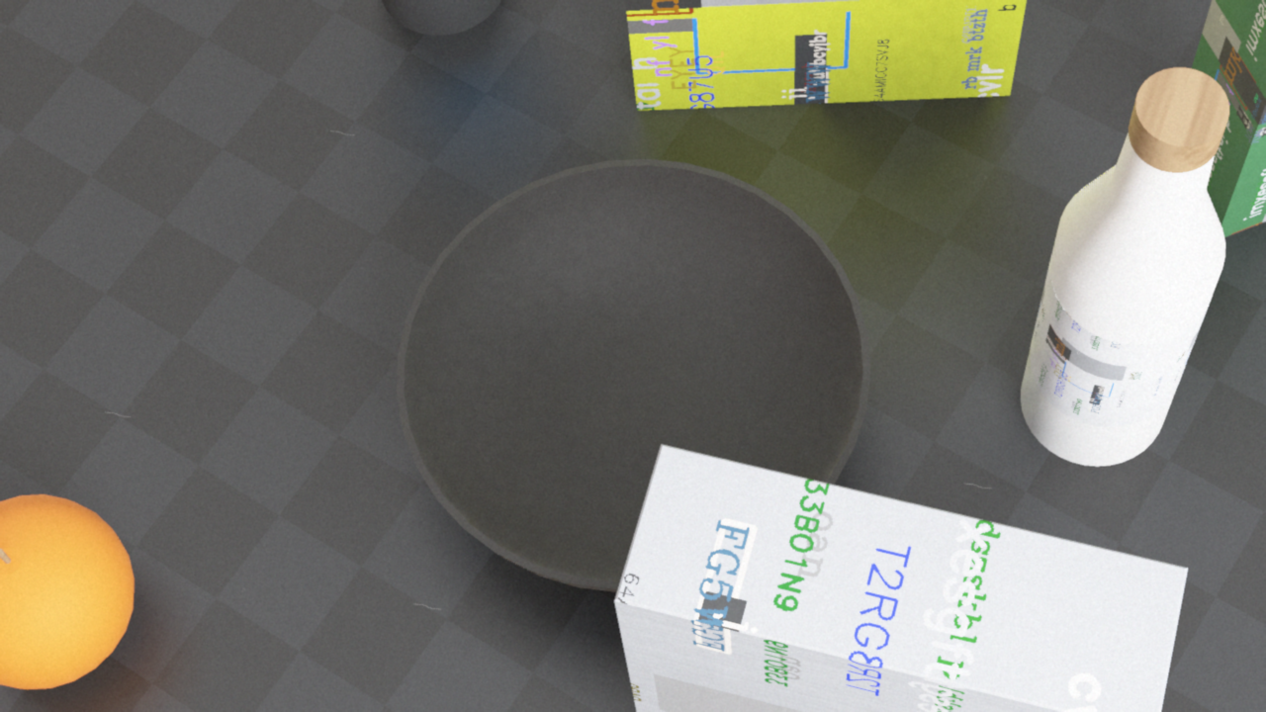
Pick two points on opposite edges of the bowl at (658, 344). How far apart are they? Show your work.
Physical span ≈ 18.8 cm
Edge pixels: (417, 465), (834, 257)
Span in the image = √((834 − 417)² + (465 − 257)²) = 466 px
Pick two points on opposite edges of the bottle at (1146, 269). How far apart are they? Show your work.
Physical span ≈ 5.8 cm
Edge pixels: (1054, 246), (1214, 286)
Span in the image = √((1214 − 1054)² + (286 − 246)²) = 165 px
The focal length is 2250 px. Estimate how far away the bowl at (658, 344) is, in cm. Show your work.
Depth = focal length × physical span / span in the image = 2250 × 18.8 / 466 = 90.8 cm
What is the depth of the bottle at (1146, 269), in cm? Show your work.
Depth = focal length × physical span / span in the image = 2250 × 5.8 / 165 = 79.1 cm
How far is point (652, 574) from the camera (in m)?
0.699
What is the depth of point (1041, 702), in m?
0.674
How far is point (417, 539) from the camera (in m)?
0.930
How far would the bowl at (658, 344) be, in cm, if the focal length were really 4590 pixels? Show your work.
Depth = focal length × physical span / span in the image = 4590 × 18.8 / 466 = 185.2 cm
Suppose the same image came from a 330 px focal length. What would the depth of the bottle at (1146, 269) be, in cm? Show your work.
Depth = focal length × physical span / span in the image = 330 × 5.8 / 165 = 11.6 cm
